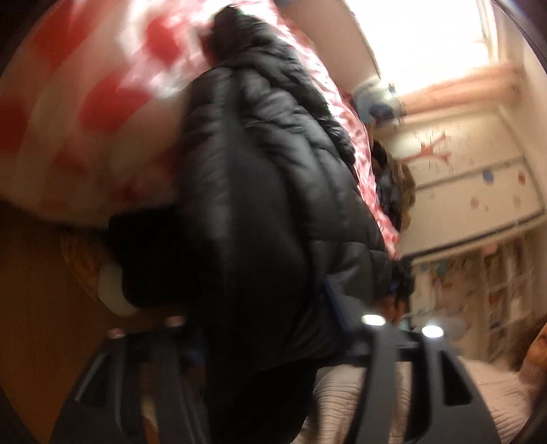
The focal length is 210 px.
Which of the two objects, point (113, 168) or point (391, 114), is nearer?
point (113, 168)

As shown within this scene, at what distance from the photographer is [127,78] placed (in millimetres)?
97

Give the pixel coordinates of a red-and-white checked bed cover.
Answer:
(85, 102)

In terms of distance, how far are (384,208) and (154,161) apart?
1292mm

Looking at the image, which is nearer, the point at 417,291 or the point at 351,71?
the point at 351,71

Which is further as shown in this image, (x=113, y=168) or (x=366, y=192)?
(x=366, y=192)

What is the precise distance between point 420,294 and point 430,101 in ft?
5.449

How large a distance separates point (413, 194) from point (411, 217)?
197 mm

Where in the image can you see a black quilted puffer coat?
(273, 191)

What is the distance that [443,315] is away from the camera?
1.394m

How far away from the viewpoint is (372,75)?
3.839 feet

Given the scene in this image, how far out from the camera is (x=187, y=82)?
6.07 inches

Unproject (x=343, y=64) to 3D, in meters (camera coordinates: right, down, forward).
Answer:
(0.487, -1.180, 1.095)

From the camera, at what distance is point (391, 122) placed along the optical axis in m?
1.546

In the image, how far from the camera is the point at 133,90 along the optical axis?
0.108 metres

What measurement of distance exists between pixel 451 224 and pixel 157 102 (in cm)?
199.5

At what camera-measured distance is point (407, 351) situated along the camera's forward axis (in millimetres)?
64

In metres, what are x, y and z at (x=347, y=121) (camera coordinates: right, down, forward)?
(0.432, -0.650, 1.087)

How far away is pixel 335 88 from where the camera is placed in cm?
99.7
